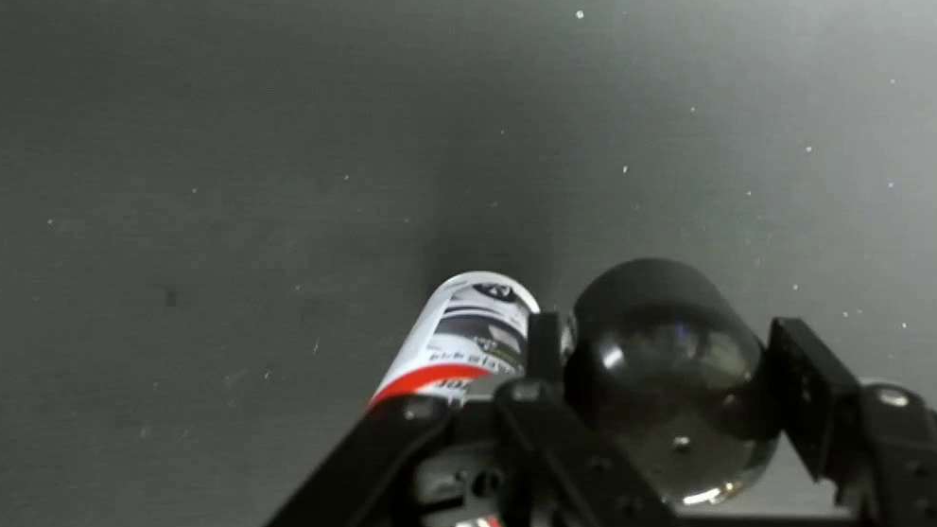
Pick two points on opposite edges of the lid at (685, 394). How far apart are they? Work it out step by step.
Real size ≈ 6.1 cm
Edge pixels: (588, 287), (759, 475)
Size in pixels = √((759 - 588)² + (475 - 287)²) = 254 px
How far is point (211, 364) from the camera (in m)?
0.318
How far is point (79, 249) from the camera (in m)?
0.300
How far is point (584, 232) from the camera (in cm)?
28.3
